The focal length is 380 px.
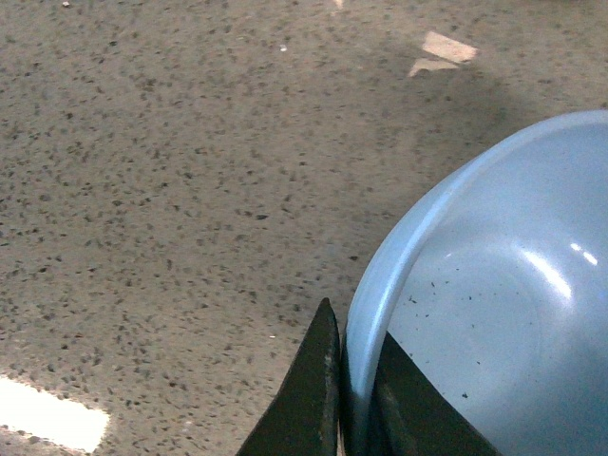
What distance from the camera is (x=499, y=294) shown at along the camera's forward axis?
132 millimetres

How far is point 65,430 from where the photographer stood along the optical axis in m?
0.130

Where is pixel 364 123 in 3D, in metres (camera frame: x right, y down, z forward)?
(0.025, -0.045, 0.155)

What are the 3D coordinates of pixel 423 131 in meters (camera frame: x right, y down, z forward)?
(0.050, -0.042, 0.157)

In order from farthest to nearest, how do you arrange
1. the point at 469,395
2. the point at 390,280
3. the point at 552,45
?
1. the point at 552,45
2. the point at 469,395
3. the point at 390,280

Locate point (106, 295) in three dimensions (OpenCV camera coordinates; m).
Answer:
(-0.071, 0.023, 0.137)

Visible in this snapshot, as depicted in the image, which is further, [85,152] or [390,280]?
[85,152]

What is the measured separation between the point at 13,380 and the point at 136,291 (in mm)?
50

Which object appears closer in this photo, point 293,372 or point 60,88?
point 293,372

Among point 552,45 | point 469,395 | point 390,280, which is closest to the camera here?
point 390,280

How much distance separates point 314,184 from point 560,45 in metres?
0.131

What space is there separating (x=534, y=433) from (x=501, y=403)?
0.52 inches

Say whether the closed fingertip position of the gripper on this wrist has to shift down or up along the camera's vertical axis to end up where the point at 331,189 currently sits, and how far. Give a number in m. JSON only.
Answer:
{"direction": "up", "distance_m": 0.039}

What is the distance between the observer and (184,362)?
0.450ft

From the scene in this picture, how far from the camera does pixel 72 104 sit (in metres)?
0.143

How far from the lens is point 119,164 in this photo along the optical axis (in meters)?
0.142

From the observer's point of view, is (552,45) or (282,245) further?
(552,45)

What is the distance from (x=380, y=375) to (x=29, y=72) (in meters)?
0.163

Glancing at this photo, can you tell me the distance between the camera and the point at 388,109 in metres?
0.157

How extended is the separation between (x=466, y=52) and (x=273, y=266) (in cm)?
12.5

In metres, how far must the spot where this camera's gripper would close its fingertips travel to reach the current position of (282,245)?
0.050

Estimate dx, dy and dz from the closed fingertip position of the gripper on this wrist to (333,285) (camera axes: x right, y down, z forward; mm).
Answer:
(3, -1, 44)

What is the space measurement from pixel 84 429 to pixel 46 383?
2.1 centimetres

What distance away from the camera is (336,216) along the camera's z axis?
0.489 feet

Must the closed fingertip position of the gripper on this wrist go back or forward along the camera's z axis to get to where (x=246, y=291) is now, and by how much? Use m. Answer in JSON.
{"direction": "forward", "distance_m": 0.041}

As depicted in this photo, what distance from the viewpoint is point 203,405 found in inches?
5.37

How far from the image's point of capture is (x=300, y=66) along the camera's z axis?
0.154 metres
